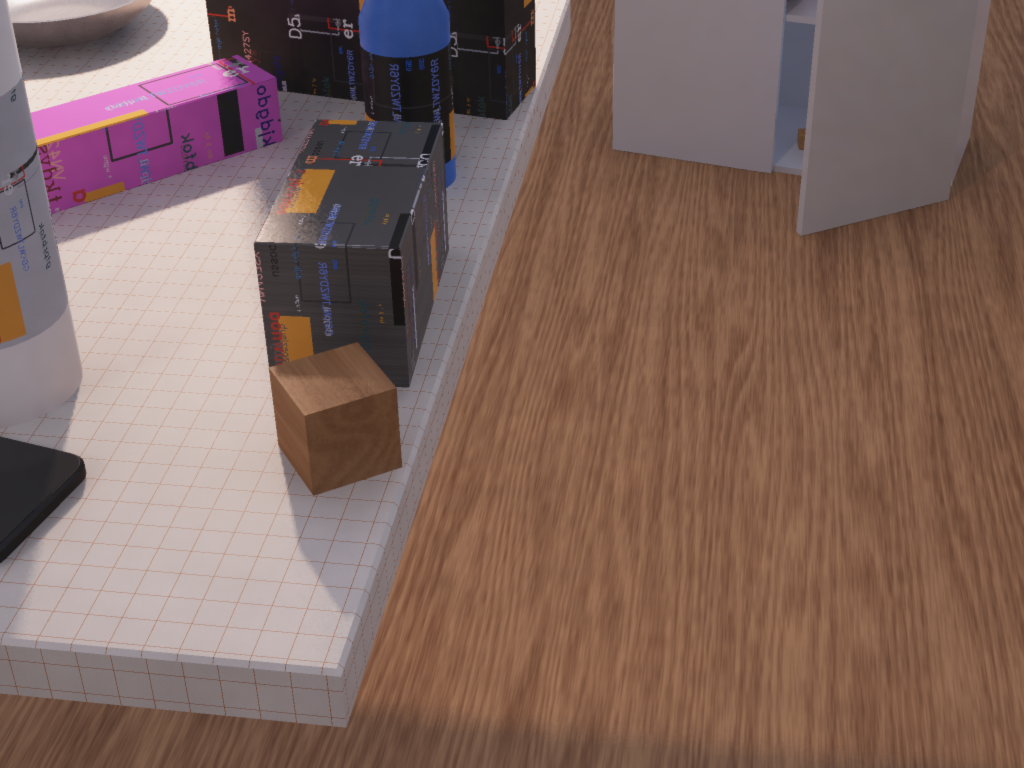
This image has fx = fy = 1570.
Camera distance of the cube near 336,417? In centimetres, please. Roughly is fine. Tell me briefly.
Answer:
Approximately 64cm.
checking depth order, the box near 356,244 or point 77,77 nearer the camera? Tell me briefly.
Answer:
The box near 356,244 sits closer.
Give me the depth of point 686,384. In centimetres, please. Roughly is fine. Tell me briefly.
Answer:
Looks like 207cm.
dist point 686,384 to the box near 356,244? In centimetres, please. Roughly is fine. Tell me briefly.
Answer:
Estimated: 141cm.
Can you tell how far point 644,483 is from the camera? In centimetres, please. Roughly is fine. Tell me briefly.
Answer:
The camera is 189cm from point 644,483.
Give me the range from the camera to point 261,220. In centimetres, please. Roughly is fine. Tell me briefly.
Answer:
Estimated at 87cm.
